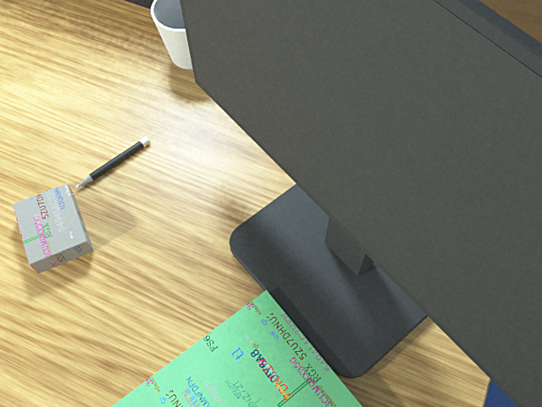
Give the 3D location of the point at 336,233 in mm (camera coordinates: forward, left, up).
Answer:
(601, -71, -33)

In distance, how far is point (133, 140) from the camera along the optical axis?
73.0cm

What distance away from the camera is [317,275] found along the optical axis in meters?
0.626

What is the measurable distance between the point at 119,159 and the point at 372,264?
341 mm

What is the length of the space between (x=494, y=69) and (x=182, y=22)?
0.595 metres

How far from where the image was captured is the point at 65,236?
632 millimetres

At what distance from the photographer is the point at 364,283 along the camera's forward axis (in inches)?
24.48

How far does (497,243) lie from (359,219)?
162mm

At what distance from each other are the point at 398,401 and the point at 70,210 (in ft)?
1.387

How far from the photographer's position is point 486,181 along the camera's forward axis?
1.091 feet

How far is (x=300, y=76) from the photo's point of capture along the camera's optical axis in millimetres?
440

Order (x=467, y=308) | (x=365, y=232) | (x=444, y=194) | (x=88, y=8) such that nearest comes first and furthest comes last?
(x=444, y=194) → (x=467, y=308) → (x=365, y=232) → (x=88, y=8)

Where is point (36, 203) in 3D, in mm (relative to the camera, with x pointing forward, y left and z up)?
(654, 277, 1)

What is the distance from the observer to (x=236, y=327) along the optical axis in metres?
0.592

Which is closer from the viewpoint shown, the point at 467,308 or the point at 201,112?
the point at 467,308

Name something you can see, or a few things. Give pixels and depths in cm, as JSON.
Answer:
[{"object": "pen", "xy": [115, 161], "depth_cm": 70.3}]

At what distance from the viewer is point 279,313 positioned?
600mm

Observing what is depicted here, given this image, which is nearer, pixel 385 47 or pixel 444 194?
pixel 385 47
